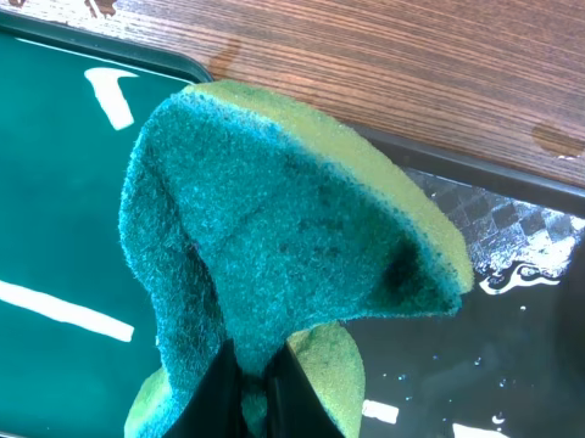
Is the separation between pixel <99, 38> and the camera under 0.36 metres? Yes.
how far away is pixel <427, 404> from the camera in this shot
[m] 0.265 metres.
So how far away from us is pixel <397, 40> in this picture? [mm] 209 millimetres.
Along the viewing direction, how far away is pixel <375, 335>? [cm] 24.9 centimetres.
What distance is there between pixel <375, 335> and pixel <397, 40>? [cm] 16.9 centimetres.
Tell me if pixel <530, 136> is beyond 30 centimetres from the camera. No.
